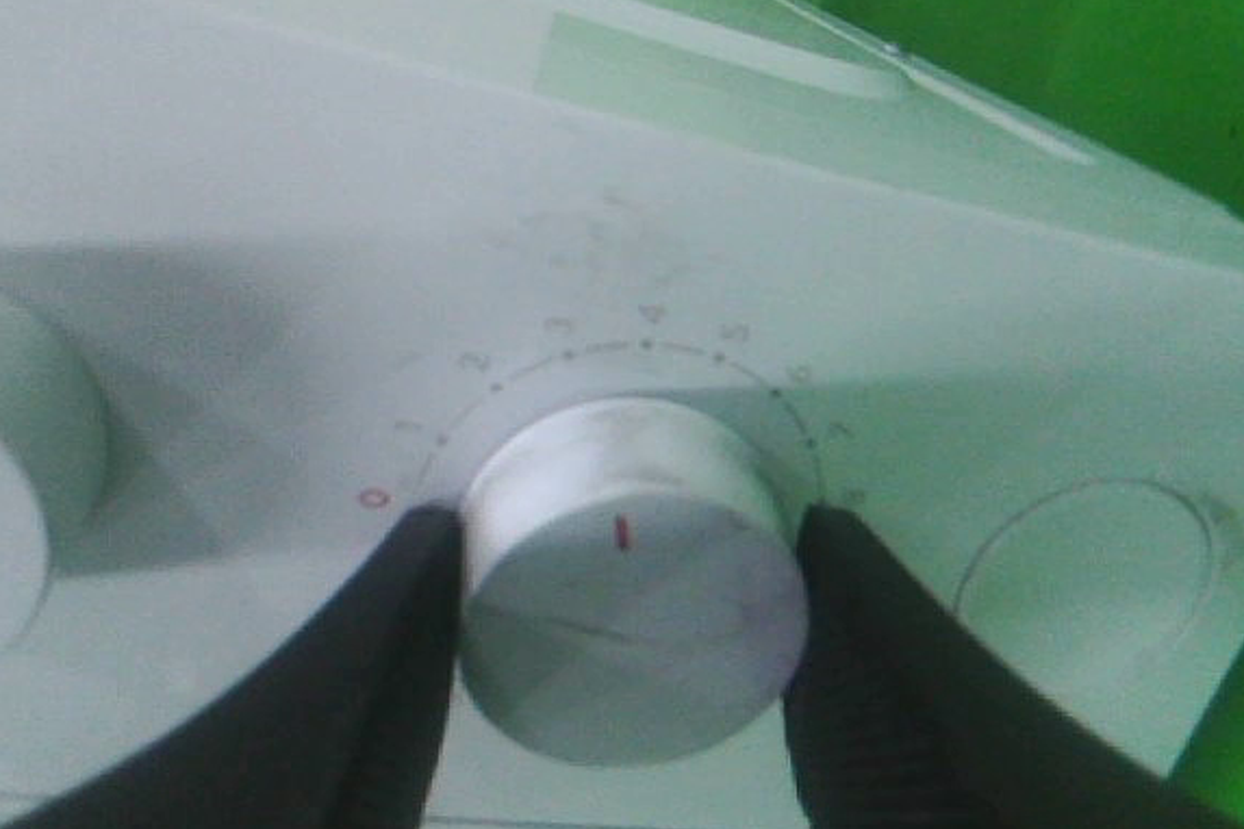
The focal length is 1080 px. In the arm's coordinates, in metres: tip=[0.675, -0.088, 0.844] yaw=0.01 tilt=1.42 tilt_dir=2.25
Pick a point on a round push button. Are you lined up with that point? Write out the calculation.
Round push button: at (1099, 584)
Where the gripper would land, going straight down: (1067, 630)
Error right in the picture ≈ 0.001 m
Error up in the picture ≈ 0.006 m
Picture right, in the arm's axes = (cos(yaw), sin(yaw)) = (cos(0.01), sin(0.01)) = (1.000, 0.010)
Picture up, in the arm's axes = (-sin(yaw), cos(yaw)) = (-0.010, 1.000)
Move = error right × picture right + error up × picture up = 0.001 × (1.000, 0.010) + 0.006 × (-0.010, 1.000) = (0.001, 0.006) m
Goal = tip + move = (0.675, -0.088) + (0.001, 0.006) = (0.676, -0.082) m
Distance to move = √(0.001² + 0.006²) = 0.006 m
Lined up (within 0.02 m)? 0.006 < 0.02, so yes
